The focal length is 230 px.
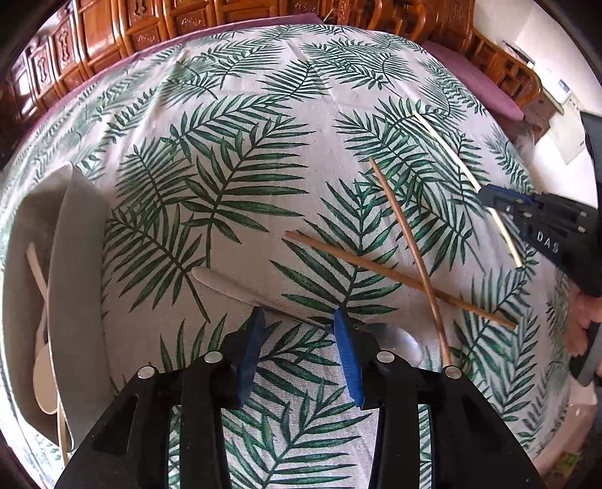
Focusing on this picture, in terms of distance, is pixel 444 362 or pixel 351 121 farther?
pixel 351 121

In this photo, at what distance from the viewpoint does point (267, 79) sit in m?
0.198

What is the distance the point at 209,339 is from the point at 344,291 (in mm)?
85

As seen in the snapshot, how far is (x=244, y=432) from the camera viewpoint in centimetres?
10.4

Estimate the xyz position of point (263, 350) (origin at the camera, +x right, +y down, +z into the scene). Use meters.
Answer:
(-0.021, 0.053, 0.121)

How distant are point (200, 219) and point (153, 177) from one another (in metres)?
0.067

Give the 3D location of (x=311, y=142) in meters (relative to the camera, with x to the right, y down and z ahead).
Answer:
(0.008, -0.090, 0.168)

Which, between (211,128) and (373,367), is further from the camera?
(211,128)

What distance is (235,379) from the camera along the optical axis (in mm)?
71

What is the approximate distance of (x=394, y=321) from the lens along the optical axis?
0.129 meters

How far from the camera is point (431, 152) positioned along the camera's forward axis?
176 mm

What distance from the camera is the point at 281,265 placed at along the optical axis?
0.449ft

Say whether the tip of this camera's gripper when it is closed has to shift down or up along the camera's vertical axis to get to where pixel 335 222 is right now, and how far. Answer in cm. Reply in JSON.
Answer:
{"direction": "up", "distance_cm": 5.7}

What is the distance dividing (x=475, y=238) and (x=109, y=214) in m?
0.304

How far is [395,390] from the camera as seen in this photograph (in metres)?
0.062

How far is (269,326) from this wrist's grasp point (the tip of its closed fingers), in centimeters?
1.9

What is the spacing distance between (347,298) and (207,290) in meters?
0.084

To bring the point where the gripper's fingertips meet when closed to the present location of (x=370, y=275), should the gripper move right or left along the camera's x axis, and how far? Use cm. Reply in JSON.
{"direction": "right", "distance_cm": 4.3}

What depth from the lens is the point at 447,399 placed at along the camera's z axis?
0.055 metres

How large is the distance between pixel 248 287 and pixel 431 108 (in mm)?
279

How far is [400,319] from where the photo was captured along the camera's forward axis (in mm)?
130

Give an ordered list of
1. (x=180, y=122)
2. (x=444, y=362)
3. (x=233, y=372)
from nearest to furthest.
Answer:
1. (x=233, y=372)
2. (x=444, y=362)
3. (x=180, y=122)

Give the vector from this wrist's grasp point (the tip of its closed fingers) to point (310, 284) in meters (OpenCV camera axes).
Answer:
(0.006, -0.018, 0.004)

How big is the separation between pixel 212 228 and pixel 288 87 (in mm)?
172

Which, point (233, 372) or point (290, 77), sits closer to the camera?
point (233, 372)

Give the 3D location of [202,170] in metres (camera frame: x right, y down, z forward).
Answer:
(-0.075, -0.065, 0.156)

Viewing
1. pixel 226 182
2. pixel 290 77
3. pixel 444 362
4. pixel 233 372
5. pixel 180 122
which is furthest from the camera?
pixel 290 77
